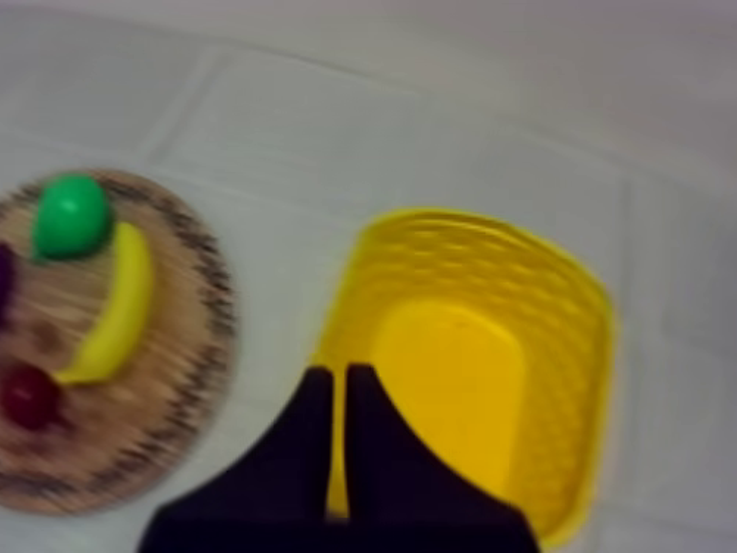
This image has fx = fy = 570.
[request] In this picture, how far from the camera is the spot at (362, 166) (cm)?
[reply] around 52.9 centimetres
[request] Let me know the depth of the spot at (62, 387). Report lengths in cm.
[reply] around 39.3 centimetres
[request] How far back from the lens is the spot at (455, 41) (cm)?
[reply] around 55.5 centimetres
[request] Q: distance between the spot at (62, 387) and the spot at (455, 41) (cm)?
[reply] around 49.2 centimetres
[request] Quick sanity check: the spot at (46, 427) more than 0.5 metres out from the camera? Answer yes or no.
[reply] no
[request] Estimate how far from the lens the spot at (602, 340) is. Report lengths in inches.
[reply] around 14.2 inches
